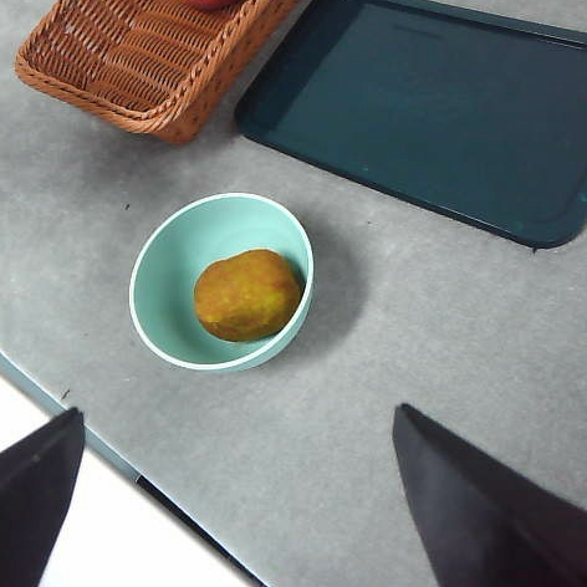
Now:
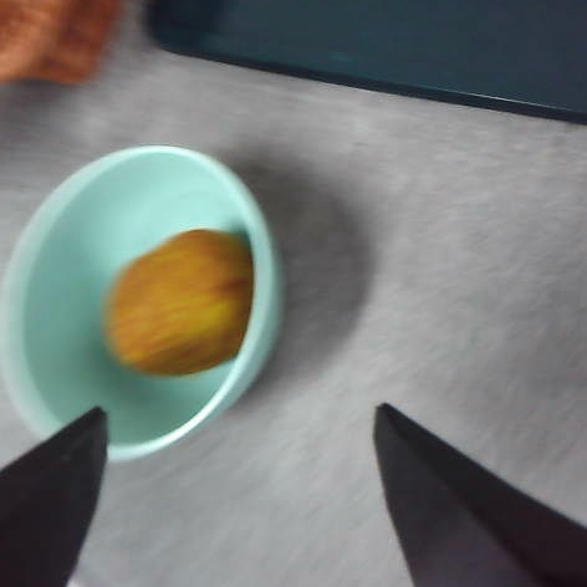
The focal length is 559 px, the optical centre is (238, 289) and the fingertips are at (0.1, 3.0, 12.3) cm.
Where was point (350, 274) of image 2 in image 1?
[351, 298]
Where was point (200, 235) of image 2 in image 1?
[267, 252]
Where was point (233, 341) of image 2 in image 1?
[277, 321]
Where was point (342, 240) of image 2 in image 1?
[350, 277]
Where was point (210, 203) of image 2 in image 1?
[273, 236]
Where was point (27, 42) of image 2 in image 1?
[168, 112]
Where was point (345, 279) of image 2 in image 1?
[348, 301]
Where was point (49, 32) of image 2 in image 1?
[181, 108]
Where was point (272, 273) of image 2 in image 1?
[312, 282]
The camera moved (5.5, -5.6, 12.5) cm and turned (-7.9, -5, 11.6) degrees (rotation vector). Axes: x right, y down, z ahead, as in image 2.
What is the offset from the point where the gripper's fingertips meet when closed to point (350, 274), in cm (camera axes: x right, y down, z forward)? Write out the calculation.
In image 1: (351, 298)
Lens distortion: small
With the camera's turn undone = (351, 298) rotated by (7.9, 5, -11.6) degrees = (396, 192)
Shift in y = 192 - 274 = -82 px
Pixels from centre = 192 - 289 = -97 px
Depth = (focal length * move down - pixels from centre * move ahead) / shift = (559 * (-5.6) - (-97) * 12.5) / (-82) = (-3130.4 - (-1212.5)) / (-82) = -1917.9 / (-82) = 23.4 cm
Right of the camera = (x - centre x) * depth / focal length = (350 - 238) * 23.4 / 559 = 4.7 cm
Down from the camera = (y - centre y) * depth / focal length = (274 - 289) * 23.4 / 559 = -0.6 cm
Offset = (right, down, depth) - fingertips = (4.7, -0.6, 23.4) - (0.1, 3.0, 12.3) = (4.6, -3.6, 11.1) cm
Between the fingers? no
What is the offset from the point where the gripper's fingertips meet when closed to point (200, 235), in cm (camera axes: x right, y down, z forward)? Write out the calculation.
In image 1: (267, 252)
Lens distortion: small
With the camera's turn undone = (267, 252) rotated by (7.9, 5, -11.6) degrees = (301, 163)
Shift in x = 301 - 200 = 101 px
Pixels from centre = 301 - 238 = 63 px
Depth = (focal length * move right - pixels from centre * move ahead) / shift = (559 * 5.5 - 63 * 12.5) / 101 = (3074.5 - 787.5) / 101 = 2287 / 101 = 22.6 cm
Right of the camera = (x - centre x) * depth / focal length = (200 - 238) * 22.6 / 559 = -1.5 cm
Down from the camera = (y - centre y) * depth / focal length = (235 - 289) * 22.6 / 559 = -2.2 cm
Offset = (right, down, depth) - fingertips = (-1.5, -2.2, 22.6) - (0.1, 3.0, 12.3) = (-1.6, -5.2, 10.3) cm
Between the fingers? no
